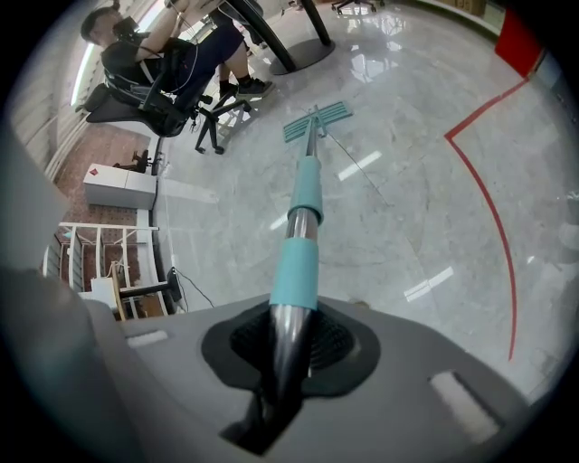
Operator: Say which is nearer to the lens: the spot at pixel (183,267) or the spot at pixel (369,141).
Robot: The spot at pixel (369,141).
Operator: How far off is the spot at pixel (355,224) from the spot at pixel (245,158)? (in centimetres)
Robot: 68.1 cm.
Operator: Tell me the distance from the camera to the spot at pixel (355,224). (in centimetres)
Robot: 44.5 cm.
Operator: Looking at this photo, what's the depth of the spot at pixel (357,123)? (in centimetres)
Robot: 42.9 cm.
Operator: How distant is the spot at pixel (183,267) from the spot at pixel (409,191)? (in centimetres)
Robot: 171.1 cm.
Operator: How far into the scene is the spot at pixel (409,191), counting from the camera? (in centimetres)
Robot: 36.0 cm.
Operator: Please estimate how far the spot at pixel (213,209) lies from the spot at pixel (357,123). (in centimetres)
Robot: 93.2 cm.
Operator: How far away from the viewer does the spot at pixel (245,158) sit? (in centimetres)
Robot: 70.6 cm.
